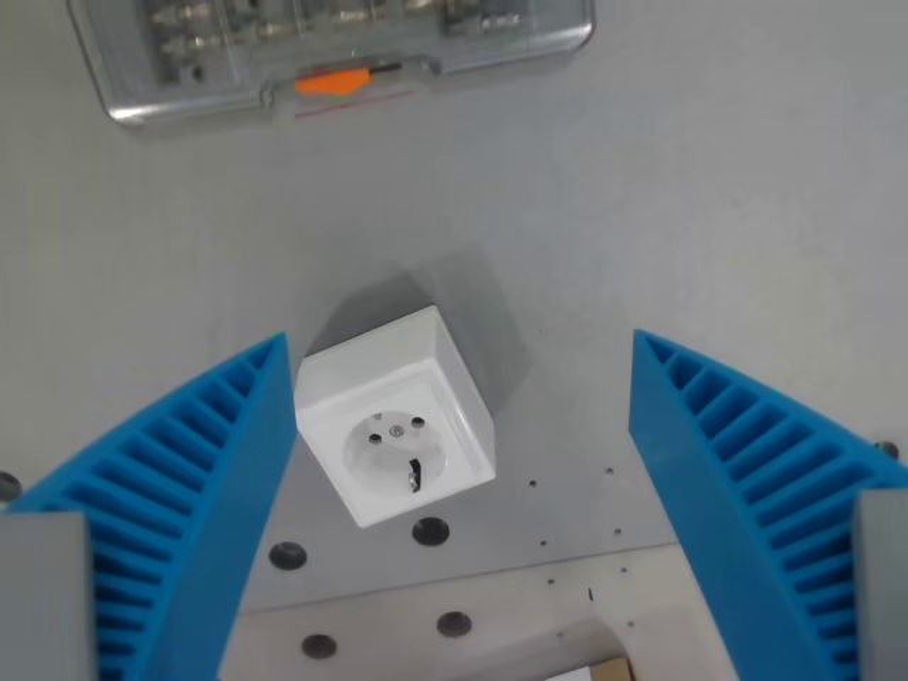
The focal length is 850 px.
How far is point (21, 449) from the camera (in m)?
0.381
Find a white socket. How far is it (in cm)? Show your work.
Pixel: (392, 414)
Edge pixels: (359, 336), (428, 502)
Span in the image = sqrt((428 - 359)**2 + (502 - 336)**2) = 180 px
Real span ~ 7.3 cm
Distance from the camera = focal length * real span / span in the image = 850 * 7.3 / 180 = 34.5 cm
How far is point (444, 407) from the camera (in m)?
0.321
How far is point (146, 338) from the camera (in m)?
0.358
